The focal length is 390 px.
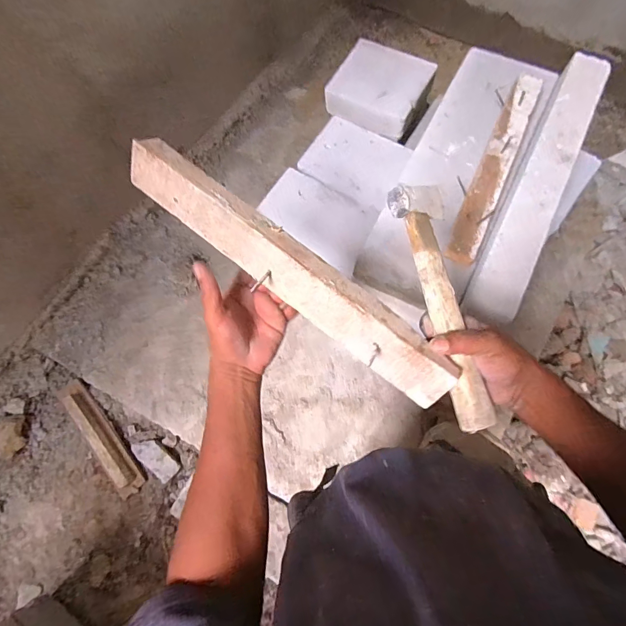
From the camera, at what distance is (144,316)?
135.0 centimetres

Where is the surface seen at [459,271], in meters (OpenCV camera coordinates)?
(0.256, -0.073, 0.679)

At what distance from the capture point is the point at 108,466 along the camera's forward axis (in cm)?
120.5

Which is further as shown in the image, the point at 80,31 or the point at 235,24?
the point at 235,24

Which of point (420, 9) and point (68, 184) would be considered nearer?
point (68, 184)

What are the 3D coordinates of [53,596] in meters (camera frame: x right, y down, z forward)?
(-0.718, 0.785, 1.082)

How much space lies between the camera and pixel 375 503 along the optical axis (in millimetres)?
360

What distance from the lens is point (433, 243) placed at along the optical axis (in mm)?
426

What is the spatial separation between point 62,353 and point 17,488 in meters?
0.423

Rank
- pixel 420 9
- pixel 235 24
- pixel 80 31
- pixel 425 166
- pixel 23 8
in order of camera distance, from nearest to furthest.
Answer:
pixel 425 166, pixel 23 8, pixel 80 31, pixel 235 24, pixel 420 9

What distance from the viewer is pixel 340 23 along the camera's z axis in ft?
5.485

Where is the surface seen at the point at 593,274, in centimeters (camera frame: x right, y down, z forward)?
(100.8, -13.8, 139.8)

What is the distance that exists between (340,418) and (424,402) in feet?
3.006

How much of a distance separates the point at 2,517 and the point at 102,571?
340 mm

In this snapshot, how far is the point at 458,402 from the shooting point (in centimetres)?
39.2

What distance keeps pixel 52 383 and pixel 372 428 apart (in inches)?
43.64

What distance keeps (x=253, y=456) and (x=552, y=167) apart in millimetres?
670

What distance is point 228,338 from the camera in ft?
1.366

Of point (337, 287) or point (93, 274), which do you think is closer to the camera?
point (337, 287)

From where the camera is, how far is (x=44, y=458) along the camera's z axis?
4.025 ft

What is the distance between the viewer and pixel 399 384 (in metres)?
0.399

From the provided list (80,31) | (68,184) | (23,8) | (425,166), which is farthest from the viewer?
(68,184)

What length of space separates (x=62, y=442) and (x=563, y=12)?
259.3 cm
